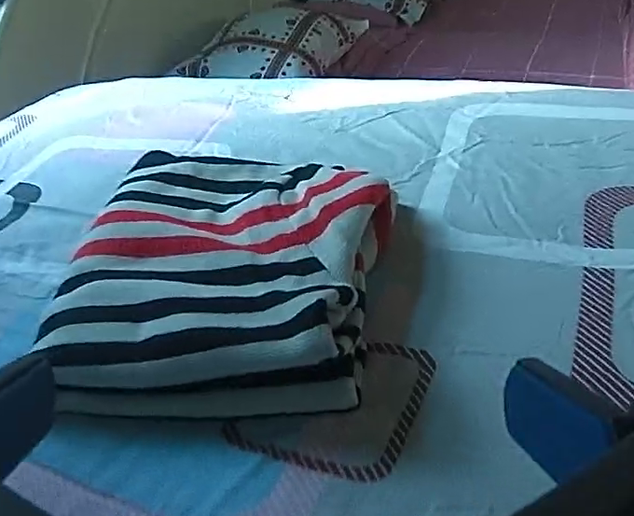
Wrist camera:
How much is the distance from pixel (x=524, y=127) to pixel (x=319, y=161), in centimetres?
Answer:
~19.0 cm
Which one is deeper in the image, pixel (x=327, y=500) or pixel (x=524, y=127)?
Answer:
pixel (x=524, y=127)
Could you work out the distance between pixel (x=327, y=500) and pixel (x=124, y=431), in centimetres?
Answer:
~13.7 cm
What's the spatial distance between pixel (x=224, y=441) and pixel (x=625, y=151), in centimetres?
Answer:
~39.6 cm
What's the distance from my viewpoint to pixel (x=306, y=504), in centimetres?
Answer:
~33.4 cm
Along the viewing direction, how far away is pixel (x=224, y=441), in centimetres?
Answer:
~38.0 cm
